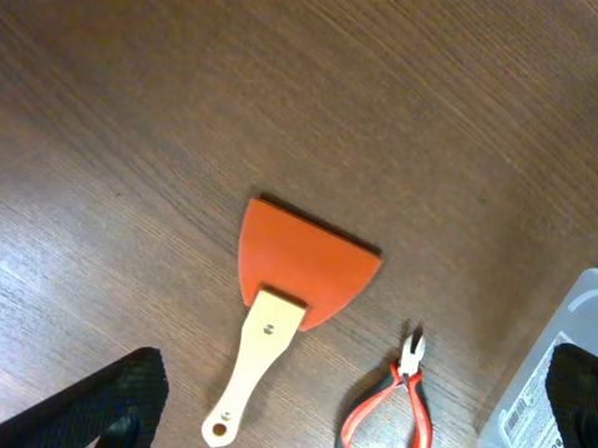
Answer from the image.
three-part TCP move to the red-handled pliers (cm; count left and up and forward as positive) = (-3.3, -15.7, +14.6)
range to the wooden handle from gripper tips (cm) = 19.1
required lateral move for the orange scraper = left
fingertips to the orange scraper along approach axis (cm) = 16.4
